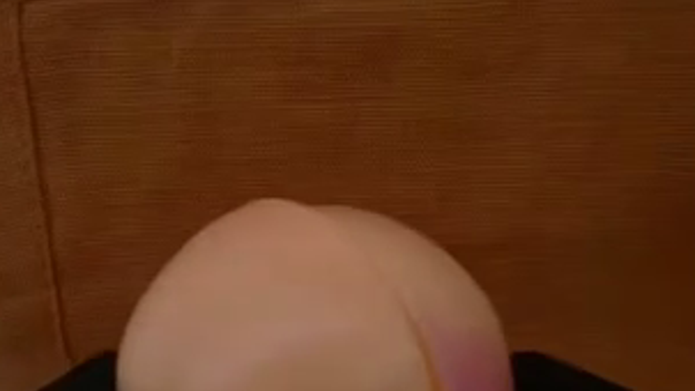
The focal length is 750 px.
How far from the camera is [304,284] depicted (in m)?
0.08

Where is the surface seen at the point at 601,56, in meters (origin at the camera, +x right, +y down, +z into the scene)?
(0.035, -0.019, 0.111)

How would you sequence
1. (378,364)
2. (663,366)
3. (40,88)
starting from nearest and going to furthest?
(378,364) < (40,88) < (663,366)

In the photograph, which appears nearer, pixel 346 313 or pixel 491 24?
pixel 346 313

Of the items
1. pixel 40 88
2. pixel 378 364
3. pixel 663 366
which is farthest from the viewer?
pixel 663 366

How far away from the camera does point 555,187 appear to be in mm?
114

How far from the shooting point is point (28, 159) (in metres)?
0.10

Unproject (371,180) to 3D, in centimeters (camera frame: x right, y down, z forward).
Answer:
(0.3, -0.2, 11.1)

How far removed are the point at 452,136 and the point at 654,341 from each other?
0.155 ft

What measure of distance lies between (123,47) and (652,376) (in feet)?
0.32

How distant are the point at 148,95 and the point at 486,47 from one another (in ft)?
0.16

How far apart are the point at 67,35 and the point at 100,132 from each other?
0.046 feet

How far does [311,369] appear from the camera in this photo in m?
0.08

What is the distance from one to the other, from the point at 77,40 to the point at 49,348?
0.156 feet

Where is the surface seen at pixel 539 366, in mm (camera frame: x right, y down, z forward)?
(25, 23, 101)

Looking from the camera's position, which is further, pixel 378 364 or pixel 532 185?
pixel 532 185

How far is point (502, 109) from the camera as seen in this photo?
4.37 inches

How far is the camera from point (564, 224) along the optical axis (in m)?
0.12

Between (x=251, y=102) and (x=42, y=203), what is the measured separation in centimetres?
3.4

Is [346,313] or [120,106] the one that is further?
[120,106]

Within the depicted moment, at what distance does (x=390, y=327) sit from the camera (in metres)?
0.08

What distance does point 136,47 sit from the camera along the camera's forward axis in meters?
0.10

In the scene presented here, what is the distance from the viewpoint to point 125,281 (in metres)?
0.11
